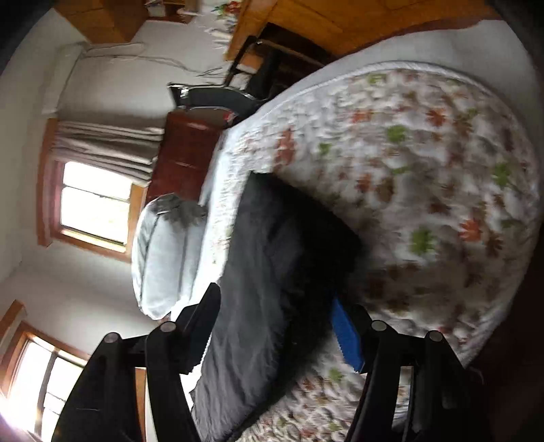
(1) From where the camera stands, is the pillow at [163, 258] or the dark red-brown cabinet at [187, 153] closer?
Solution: the pillow
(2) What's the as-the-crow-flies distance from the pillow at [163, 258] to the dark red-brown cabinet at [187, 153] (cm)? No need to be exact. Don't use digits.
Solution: one hundred eighteen centimetres
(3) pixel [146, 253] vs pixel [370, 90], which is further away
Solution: pixel [146, 253]
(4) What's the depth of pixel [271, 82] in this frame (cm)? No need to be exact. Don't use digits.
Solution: one hundred one centimetres
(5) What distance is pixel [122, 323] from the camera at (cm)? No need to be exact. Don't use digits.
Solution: one hundred eighty-five centimetres
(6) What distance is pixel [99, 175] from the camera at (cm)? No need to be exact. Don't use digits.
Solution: one hundred seventy-three centimetres
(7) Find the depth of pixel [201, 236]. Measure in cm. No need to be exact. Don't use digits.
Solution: one hundred thirteen centimetres
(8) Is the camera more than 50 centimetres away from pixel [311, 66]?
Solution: yes
